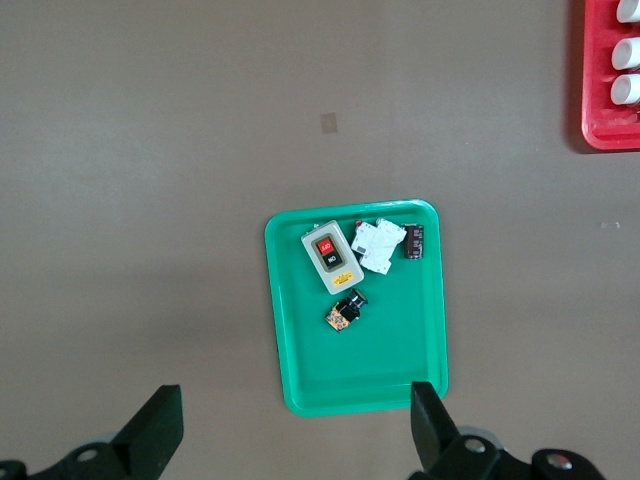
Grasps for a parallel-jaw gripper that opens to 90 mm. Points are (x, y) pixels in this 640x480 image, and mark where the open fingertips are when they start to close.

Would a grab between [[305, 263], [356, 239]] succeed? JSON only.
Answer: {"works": true}

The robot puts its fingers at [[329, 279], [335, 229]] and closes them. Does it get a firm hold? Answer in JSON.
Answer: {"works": false, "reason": "too_narrow"}

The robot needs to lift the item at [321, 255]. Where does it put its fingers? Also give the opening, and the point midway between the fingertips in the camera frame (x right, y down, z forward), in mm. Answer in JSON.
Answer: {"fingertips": [[309, 266], [355, 243]], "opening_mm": 78, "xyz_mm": [14, 16, 594]}

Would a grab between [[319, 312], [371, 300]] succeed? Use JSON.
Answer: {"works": true}

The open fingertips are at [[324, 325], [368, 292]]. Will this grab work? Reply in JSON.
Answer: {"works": true}

